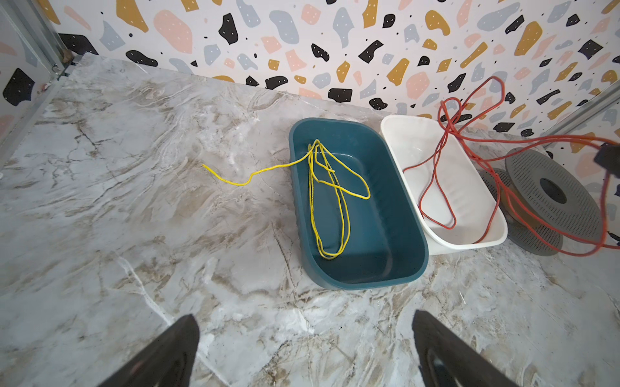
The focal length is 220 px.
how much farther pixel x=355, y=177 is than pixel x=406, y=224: 3.2 inches
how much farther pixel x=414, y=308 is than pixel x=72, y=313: 3.5 inches
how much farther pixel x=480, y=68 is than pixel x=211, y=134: 4.6 inches
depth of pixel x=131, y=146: 12.4 inches
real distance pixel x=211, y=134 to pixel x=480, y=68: 22.8 inches
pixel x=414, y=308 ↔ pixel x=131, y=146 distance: 18.1 inches
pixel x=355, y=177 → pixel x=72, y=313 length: 15.4 inches
